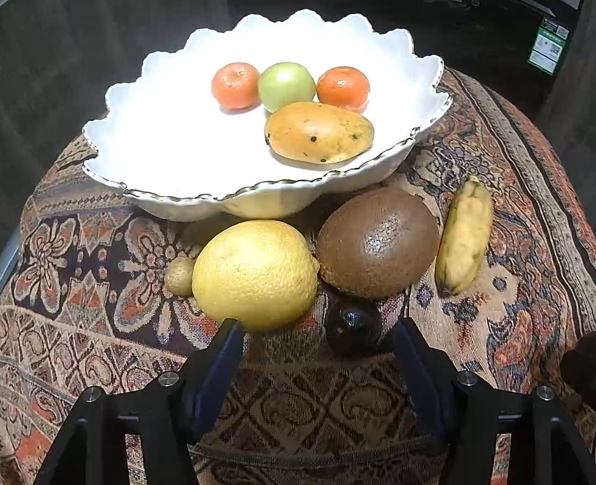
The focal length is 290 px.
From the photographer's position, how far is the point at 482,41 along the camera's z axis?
0.271 meters

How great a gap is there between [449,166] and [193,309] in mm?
210

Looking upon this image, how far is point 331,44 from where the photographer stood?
0.819 feet

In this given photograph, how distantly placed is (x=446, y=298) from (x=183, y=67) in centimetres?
31.8

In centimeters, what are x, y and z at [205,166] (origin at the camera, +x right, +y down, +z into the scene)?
(-7.3, -5.9, 21.0)

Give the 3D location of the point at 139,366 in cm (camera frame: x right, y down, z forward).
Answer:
(-9.4, 7.1, 13.7)

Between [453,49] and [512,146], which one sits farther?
[453,49]

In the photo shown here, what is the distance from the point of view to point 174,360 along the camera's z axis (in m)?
0.141

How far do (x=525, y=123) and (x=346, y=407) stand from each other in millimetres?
347

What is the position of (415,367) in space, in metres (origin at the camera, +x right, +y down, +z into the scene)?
(0.038, 0.041, 0.082)

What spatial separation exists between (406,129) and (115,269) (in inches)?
8.73

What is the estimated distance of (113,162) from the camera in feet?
0.543

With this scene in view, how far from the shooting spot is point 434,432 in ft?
0.190

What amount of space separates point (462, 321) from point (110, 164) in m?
0.243

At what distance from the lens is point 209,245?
0.129 m

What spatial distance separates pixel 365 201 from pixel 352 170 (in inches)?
0.68

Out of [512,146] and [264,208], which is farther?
[512,146]

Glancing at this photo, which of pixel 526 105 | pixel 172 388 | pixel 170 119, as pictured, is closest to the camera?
pixel 172 388

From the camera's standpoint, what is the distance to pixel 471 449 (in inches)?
1.67

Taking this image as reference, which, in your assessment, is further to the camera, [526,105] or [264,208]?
[526,105]

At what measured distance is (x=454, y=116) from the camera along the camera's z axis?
0.236m

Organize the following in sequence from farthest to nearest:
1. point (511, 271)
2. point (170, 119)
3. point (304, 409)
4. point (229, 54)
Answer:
1. point (229, 54)
2. point (170, 119)
3. point (511, 271)
4. point (304, 409)

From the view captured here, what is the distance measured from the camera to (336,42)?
0.247 m
